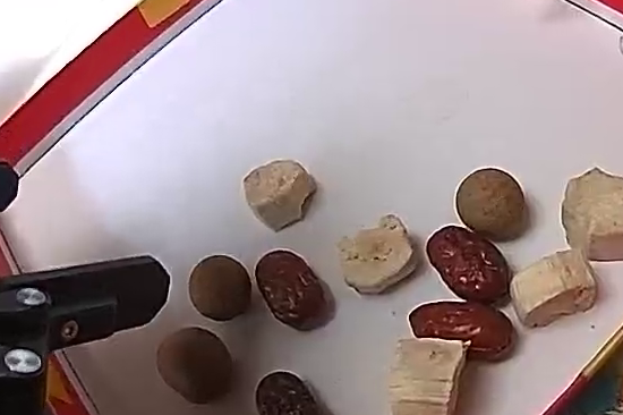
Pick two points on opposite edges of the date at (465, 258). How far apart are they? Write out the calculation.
Real span ≈ 2.9 cm
Edge pixels: (442, 228), (498, 301)
Span in the image = √((498 - 442)² + (301 - 228)²) = 92 px
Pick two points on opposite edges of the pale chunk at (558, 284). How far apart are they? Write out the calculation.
Real span ≈ 2.5 cm
Edge pixels: (512, 301), (592, 273)
Span in the image = √((592 - 512)² + (301 - 273)²) = 85 px
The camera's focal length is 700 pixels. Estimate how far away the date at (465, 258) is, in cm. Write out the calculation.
Distance = focal length · real span / span in the image = 700 · 2.9 / 92 = 22.1 cm
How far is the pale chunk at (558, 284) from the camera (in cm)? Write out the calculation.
Distance = focal length · real span / span in the image = 700 · 2.5 / 85 = 20.6 cm
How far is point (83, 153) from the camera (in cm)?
29.8
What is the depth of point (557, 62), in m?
0.267
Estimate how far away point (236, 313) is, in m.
0.226
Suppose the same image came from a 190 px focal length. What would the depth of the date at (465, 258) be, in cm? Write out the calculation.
Distance = focal length · real span / span in the image = 190 · 2.9 / 92 = 6.0 cm
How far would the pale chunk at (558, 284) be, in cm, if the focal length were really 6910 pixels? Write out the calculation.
Distance = focal length · real span / span in the image = 6910 · 2.5 / 85 = 203.2 cm
